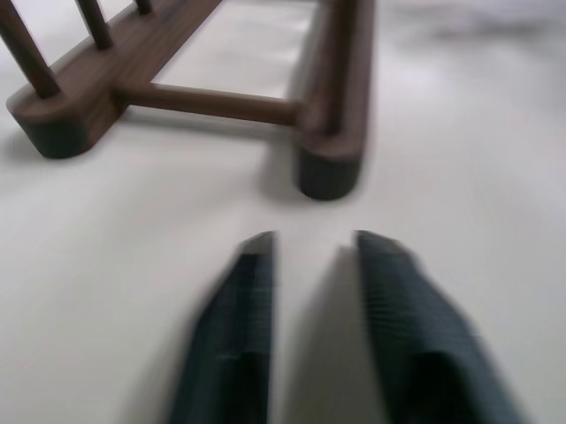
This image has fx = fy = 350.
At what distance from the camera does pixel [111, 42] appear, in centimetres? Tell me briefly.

The distance between the lens and pixel [111, 42] is 15.7 cm.

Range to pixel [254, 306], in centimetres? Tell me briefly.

In camera coordinates, pixel [254, 306] has a depth of 6.9 cm.

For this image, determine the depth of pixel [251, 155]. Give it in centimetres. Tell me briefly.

The camera's distance to pixel [251, 155] comes out to 13.7 cm.

